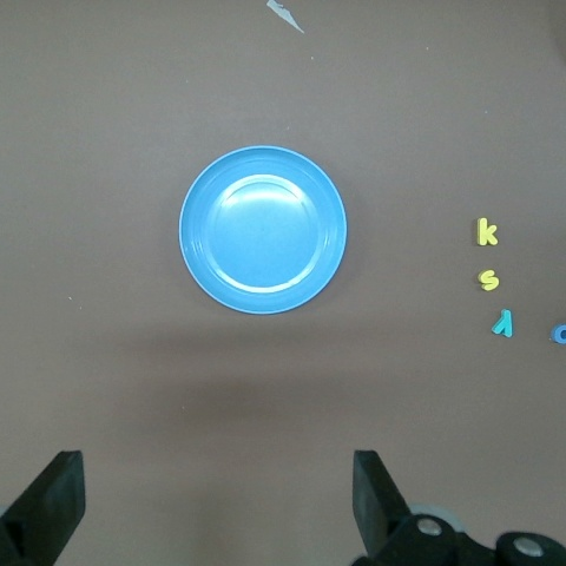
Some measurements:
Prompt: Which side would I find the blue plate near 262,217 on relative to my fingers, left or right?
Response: right

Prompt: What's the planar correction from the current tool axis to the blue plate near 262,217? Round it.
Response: 3 cm right, 11 cm up

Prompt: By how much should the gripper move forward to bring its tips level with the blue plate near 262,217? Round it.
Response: 40 cm

